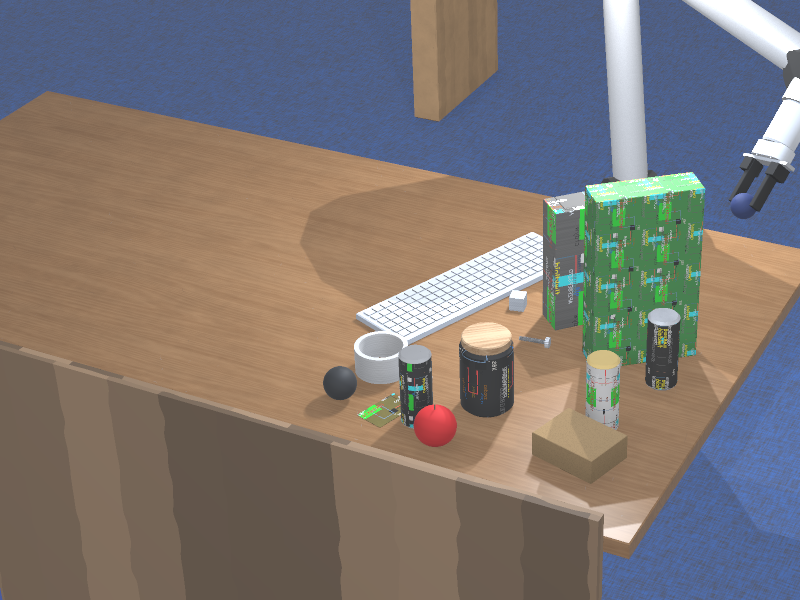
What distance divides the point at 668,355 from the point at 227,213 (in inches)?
40.83

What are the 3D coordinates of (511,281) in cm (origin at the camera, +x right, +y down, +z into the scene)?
(20.3, -3.4, 328.1)

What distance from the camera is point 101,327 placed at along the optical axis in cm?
323.0

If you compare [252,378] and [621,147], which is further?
[621,147]

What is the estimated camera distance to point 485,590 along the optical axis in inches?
103.49

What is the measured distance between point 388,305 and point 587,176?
2.057 m

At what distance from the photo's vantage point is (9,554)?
3.153 m

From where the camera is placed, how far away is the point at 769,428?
408.5cm

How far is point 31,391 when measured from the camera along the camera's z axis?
2.908 meters

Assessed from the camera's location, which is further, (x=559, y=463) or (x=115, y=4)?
(x=115, y=4)

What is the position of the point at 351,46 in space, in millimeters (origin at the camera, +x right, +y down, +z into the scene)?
(-162, -849, 6037)

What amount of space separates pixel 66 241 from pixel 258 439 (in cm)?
96.8

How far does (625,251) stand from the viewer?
9.658 ft

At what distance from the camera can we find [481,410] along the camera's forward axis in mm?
2933

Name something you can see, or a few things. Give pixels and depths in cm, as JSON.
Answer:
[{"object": "jar", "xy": [486, 369], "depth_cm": 289.0}, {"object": "ball", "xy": [742, 206], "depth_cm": 291.2}]

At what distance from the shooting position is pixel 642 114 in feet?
10.824

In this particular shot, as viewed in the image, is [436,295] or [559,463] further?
[436,295]

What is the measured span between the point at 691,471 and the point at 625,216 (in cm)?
119.9
